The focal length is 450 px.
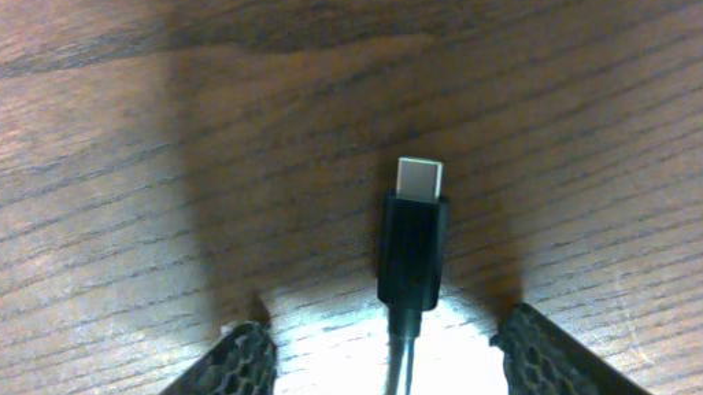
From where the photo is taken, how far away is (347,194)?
0.296 feet

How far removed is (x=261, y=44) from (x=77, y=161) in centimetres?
4.4

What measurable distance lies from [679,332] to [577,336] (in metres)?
0.023

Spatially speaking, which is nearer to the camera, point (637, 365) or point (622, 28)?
point (622, 28)

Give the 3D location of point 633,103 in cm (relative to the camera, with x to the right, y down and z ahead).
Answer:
(5.4, -1.8, 8.2)

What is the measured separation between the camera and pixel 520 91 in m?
0.082

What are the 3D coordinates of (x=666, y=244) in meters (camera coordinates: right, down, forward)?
(0.067, 0.010, 0.091)

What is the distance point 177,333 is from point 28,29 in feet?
0.223

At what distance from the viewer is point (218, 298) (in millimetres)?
100

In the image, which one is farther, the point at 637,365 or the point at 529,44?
the point at 637,365

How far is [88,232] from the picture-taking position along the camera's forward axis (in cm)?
9.6

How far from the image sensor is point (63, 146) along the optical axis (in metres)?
0.090

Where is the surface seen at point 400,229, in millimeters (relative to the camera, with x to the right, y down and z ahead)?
(10, 6, 87)

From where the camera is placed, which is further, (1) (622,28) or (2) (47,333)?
(2) (47,333)

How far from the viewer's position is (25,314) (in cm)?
10.3

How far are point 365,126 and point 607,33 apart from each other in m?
0.048

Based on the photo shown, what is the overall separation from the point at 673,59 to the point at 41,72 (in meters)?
0.119

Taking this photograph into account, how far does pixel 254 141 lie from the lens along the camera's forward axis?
0.289ft

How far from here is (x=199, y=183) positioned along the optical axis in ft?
0.300

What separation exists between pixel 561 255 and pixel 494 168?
25 mm

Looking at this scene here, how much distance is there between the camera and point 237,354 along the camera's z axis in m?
0.085
